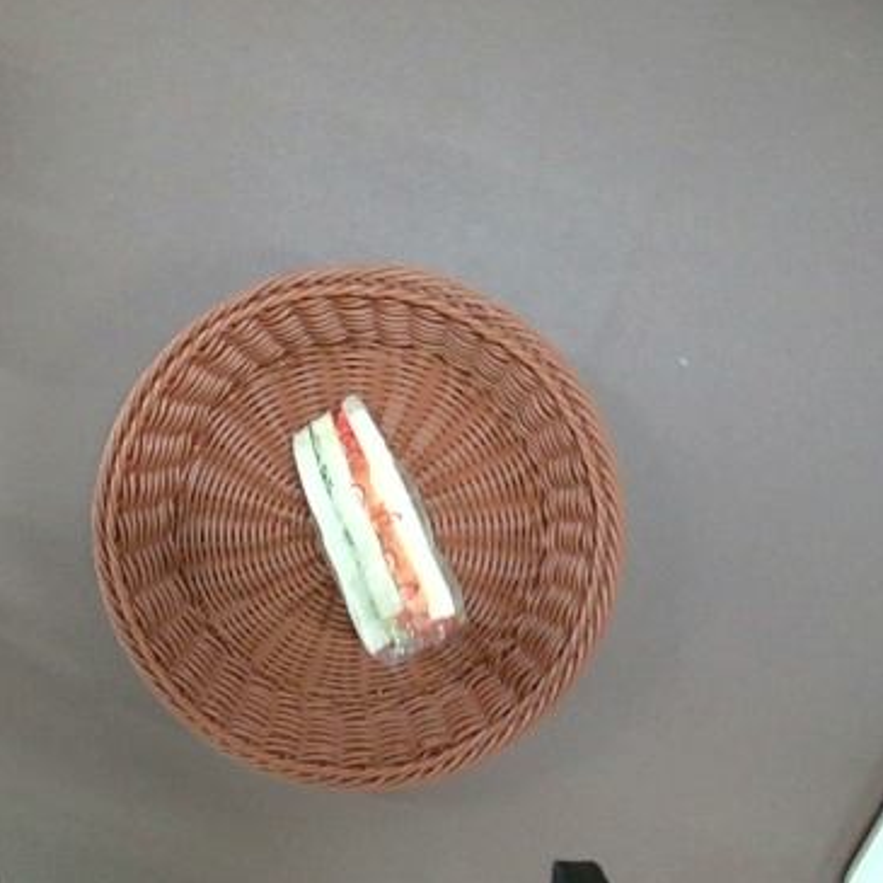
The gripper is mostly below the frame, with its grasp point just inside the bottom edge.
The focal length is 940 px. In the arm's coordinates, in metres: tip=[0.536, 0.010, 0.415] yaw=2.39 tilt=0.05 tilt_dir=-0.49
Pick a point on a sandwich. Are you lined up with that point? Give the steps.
Sandwich: pixel (376, 533)
Spot straight below the gripper: (354, 568)
Offset right in the image ≈ 0.010 m
Offset up in the image ≈ 0.017 m
Image right, in the arm's axes = (cos(yaw), sin(yaw)) = (cos(2.39), sin(2.39)) = (-0.731, 0.683)
Image up, in the arm's axes = (-sin(yaw), cos(yaw)) = (-0.683, -0.731)
Move = offset right × image right + offset up × image up = 0.010 × (-0.731, 0.683) + 0.017 × (-0.683, -0.731) = (-0.019, -0.006) m
Target = tip + move = (0.536, 0.010) + (-0.019, -0.006) = (0.517, 0.004) m
Length of the move = √((-0.019)² + (-0.006)²) = 0.01992 m
Lined up (within 0.02 m)? 0.01992 < 0.02, so yes
